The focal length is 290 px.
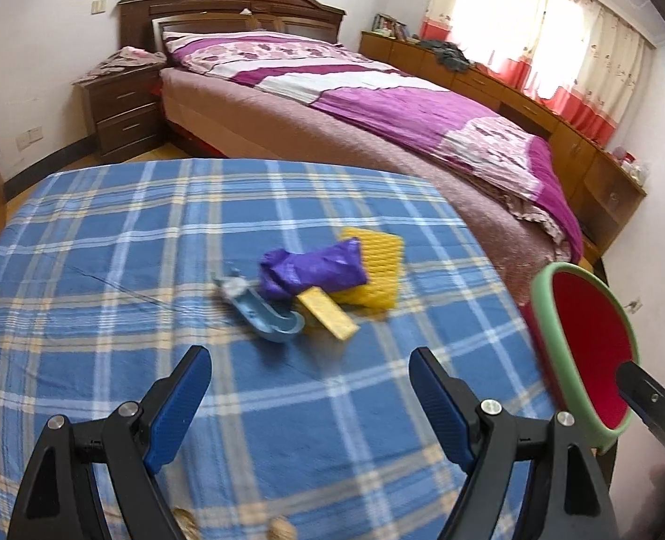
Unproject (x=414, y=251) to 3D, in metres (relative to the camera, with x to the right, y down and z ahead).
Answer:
(0.082, -0.019, 0.278)

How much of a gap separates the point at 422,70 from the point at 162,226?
3.192m

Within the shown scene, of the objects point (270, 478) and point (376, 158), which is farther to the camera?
point (376, 158)

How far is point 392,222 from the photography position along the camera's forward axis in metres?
0.303

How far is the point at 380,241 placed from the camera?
247 millimetres

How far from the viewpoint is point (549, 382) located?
20.3cm

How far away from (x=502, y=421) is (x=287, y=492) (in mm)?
120

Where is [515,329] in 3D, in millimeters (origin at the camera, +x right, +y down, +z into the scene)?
(182, 58, 239)

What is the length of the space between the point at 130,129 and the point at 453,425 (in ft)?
5.620

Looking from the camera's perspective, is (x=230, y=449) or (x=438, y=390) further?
(x=230, y=449)

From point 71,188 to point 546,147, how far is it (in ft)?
7.084

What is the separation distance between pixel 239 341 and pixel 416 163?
2.191ft

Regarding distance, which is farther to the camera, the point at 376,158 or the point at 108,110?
the point at 108,110

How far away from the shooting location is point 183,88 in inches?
39.79

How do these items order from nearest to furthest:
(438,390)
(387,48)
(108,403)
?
(438,390)
(108,403)
(387,48)

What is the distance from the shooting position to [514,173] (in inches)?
24.13

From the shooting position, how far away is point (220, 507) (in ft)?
0.343

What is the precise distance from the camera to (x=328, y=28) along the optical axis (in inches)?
79.44

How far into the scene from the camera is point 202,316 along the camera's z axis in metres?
0.180

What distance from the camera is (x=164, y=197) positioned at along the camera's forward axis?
250 millimetres

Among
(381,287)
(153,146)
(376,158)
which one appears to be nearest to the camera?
(381,287)

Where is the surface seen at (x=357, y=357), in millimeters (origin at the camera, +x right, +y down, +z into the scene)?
(18, 59, 188)

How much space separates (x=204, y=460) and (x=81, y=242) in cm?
21.7
